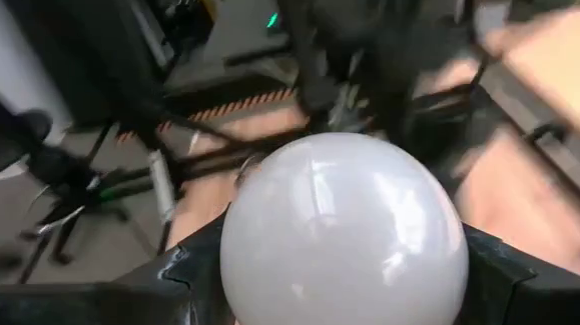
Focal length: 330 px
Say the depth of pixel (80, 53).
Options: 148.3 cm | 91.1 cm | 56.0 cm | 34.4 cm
56.0 cm
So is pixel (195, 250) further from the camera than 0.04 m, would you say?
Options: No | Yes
Yes
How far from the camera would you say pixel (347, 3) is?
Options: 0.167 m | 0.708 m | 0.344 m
0.344 m
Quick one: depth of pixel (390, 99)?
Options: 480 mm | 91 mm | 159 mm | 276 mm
276 mm
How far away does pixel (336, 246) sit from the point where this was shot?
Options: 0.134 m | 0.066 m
0.066 m
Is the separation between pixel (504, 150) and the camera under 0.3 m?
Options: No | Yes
No
